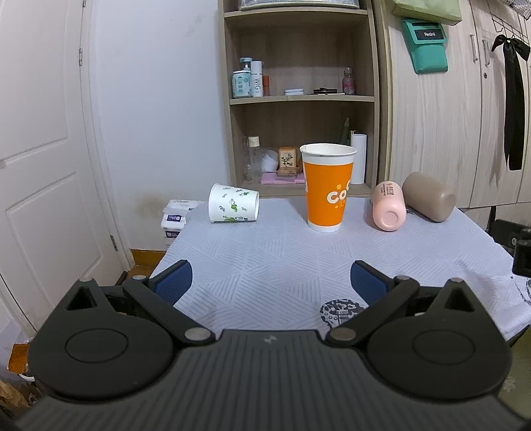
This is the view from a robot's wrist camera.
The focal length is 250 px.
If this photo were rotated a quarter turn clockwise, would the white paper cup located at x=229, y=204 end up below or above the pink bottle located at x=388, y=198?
above

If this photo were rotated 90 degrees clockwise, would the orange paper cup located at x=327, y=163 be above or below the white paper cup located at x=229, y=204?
below

